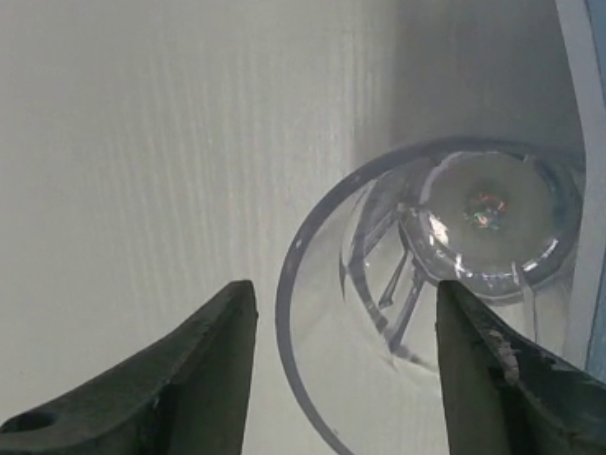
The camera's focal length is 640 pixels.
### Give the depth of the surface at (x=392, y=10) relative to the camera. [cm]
19.1 centimeters.

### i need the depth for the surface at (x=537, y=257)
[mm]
202 millimeters.

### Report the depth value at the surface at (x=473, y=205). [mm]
203 millimeters.

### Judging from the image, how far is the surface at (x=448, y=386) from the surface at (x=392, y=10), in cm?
11.9 centimeters.

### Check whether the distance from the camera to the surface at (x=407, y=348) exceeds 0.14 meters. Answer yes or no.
Yes.

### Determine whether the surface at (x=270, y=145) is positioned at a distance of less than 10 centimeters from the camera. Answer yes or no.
No.

